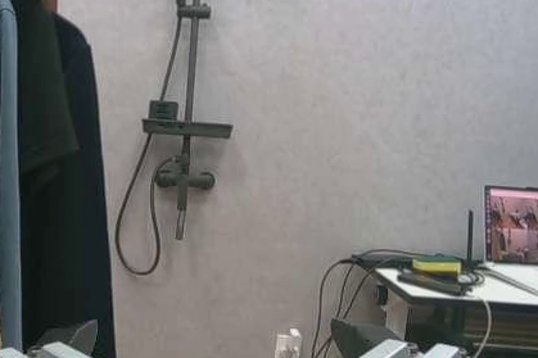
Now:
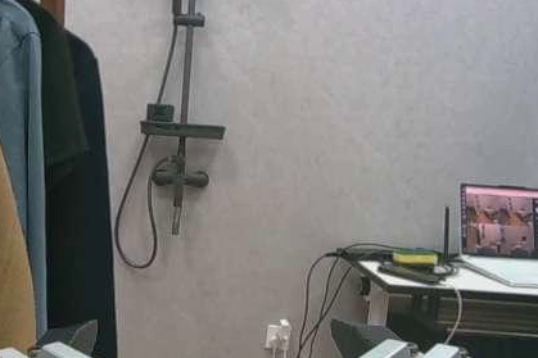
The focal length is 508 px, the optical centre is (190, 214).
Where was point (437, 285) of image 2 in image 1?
[463, 296]
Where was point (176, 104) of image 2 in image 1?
[180, 101]
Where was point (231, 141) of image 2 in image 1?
[239, 141]
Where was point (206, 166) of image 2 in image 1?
[212, 166]
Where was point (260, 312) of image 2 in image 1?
[269, 322]
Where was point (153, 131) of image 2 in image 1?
[156, 130]
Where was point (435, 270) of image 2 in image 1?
[459, 279]
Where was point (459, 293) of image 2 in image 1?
[487, 305]
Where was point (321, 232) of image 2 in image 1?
[334, 237]
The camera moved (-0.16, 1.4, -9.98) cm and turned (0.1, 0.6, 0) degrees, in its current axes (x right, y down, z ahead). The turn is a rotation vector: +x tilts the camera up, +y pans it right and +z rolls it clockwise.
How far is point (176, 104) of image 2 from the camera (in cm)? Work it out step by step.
In image 1: (180, 101)
Lens distortion: small
Corrected for the turn = (180, 101) rotated by (-0.1, -0.6, 0) degrees = (175, 102)
Shift in y = 102 − 104 = -2 px, too small to triangulate
Depth by eye ≈ 177.6 cm
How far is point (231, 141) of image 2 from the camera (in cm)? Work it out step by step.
In image 1: (239, 141)
Lens distortion: small
Corrected for the turn = (239, 141) rotated by (-0.1, -0.6, 0) degrees = (234, 142)
Shift in x = 234 − 231 = 3 px, too small to triangulate
Depth by eye ≈ 179.0 cm
